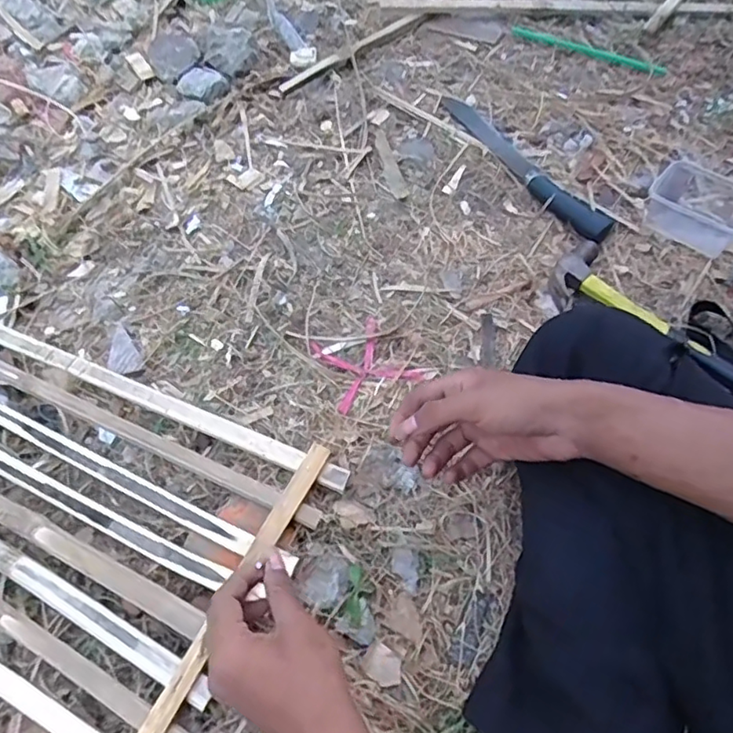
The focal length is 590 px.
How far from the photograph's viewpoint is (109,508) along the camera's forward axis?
21.13 inches

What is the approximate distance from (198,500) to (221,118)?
1.708 feet

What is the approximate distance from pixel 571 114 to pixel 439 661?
0.651 meters

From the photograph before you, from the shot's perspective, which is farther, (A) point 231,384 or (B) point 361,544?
(A) point 231,384

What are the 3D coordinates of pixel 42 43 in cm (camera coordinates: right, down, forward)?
(-47.1, -46.9, 85.2)

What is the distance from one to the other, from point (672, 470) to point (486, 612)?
19.1 centimetres

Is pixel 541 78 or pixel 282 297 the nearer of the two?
pixel 282 297

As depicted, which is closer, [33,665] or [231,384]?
[33,665]

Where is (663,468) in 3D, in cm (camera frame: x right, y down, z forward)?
(19.1, 6.5, 37.7)

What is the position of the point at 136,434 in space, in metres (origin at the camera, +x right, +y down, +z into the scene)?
(-0.215, 0.063, 0.547)

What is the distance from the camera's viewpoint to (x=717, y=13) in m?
0.799

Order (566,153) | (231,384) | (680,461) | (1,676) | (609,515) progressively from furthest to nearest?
(566,153) → (231,384) → (1,676) → (609,515) → (680,461)

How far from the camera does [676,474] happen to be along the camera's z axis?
37.5 centimetres

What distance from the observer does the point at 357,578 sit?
1.575 ft

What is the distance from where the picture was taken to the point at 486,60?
2.637 feet

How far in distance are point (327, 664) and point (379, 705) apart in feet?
0.400

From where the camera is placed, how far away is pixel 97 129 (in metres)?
0.787

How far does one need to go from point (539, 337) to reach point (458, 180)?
30.8cm

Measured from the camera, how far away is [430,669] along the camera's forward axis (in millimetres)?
458

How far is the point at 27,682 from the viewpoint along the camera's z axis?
456mm

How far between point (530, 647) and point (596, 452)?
152mm

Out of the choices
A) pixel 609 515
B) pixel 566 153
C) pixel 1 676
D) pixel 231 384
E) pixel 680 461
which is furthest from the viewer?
pixel 566 153

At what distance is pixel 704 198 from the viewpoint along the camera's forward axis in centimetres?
67.2
